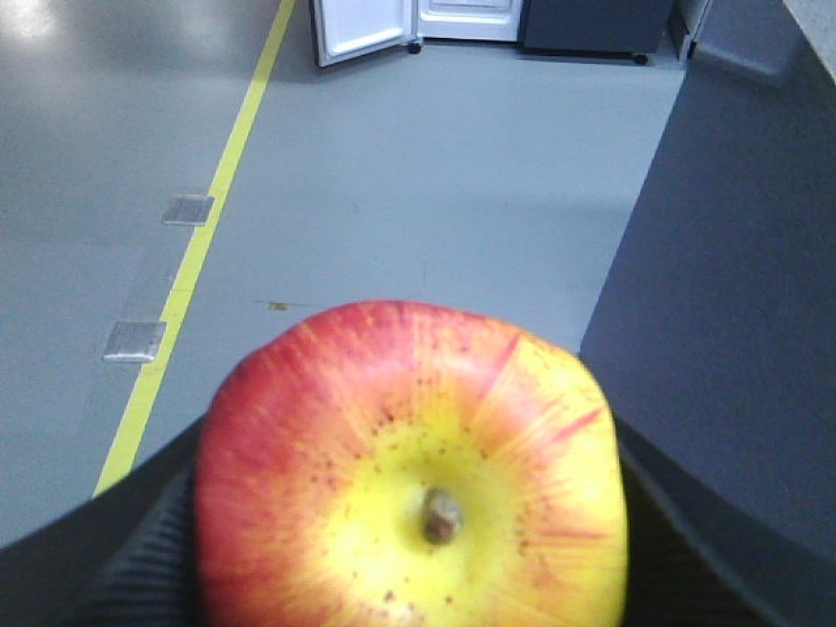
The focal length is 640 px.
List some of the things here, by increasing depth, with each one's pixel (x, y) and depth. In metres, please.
metal floor plate: [128, 341], 1.501 m
metal floor plate: [182, 209], 1.785 m

